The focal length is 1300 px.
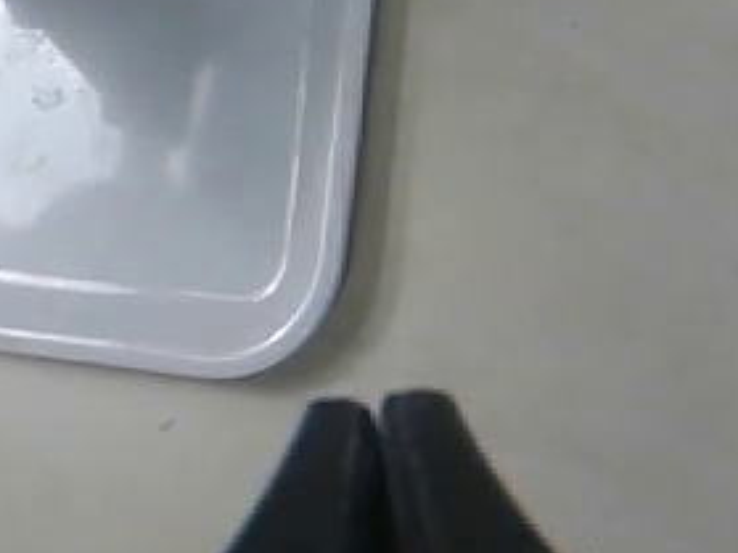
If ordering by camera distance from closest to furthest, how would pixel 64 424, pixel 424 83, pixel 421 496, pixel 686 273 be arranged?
pixel 421 496 < pixel 686 273 < pixel 424 83 < pixel 64 424

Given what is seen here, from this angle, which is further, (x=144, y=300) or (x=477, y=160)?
(x=144, y=300)

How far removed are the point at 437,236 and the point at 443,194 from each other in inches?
0.40

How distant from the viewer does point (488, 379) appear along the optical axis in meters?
0.30

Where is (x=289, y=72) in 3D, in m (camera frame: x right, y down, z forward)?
(-0.020, -0.051, 0.322)

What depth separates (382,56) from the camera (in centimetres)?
31.5

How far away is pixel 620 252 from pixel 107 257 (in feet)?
0.44

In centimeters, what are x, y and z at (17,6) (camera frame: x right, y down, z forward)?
(-9.7, -7.4, 35.5)

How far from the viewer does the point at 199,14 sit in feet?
1.09

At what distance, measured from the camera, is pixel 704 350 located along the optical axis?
0.928ft

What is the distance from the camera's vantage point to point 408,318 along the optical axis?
0.31 m

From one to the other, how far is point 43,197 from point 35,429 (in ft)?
0.20

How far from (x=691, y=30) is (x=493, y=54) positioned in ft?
0.15

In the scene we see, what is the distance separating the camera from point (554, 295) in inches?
11.66

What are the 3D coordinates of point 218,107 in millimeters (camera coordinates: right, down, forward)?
(-38, -43, 329)

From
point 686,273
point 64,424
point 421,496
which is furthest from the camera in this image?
point 64,424

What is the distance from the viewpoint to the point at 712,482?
0.923 feet

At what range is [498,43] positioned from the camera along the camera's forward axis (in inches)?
11.97

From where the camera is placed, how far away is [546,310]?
0.974ft

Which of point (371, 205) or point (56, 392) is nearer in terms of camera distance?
point (371, 205)

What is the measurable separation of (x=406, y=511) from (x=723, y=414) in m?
0.20

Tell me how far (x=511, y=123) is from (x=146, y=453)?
12.4cm
